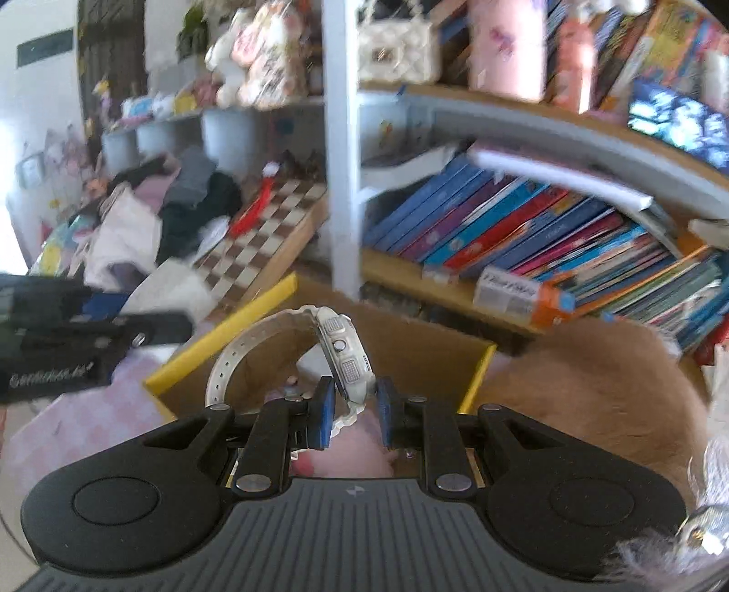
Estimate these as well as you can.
Prompt: Do you have the white watch in sight? True or false?
Response: True

Prompt: What is the Euclidean distance between the spot at pixel (351, 11) and the strap @ (225, 366)? Roughly is fine.
Response: Close to 43 cm.

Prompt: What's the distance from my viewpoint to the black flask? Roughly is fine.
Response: I can't find the black flask in this picture.

Prompt: Give the pixel coordinates of a pink checked cloth.
Response: (91, 410)

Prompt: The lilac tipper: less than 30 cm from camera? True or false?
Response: I can't answer that: there isn't a lilac tipper in the photo.

